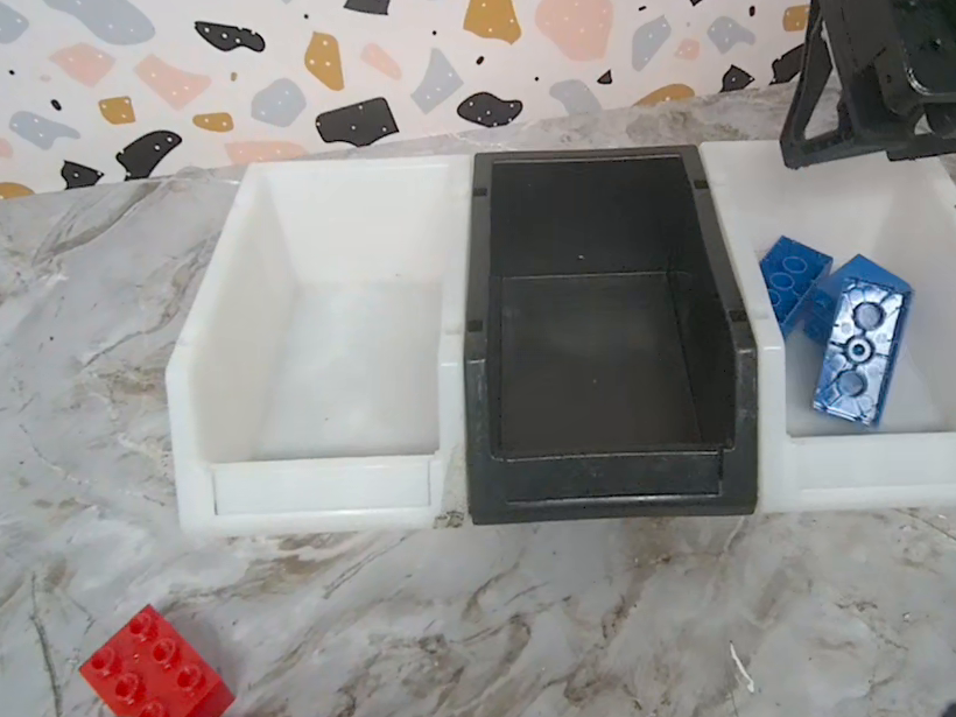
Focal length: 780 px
Pushing the white container at (315, 357) leftward: does that bring it nearer the image centre?
Answer:
no
Is the left half of the image free of the blue lego at (798, 265)?
Answer:
yes
